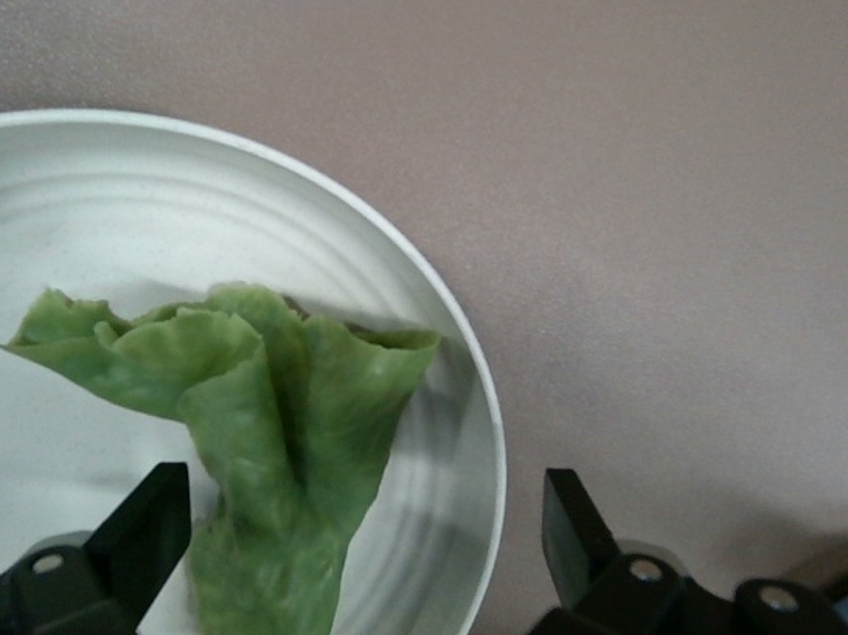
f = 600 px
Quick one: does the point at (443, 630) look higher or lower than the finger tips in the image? The point at (443, 630) is lower in the image.
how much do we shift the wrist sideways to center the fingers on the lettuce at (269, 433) About 22 mm to the left, I think.
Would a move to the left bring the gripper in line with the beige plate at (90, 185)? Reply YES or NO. YES
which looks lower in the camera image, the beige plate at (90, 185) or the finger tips In the camera image, the finger tips appear lower than the beige plate at (90, 185).
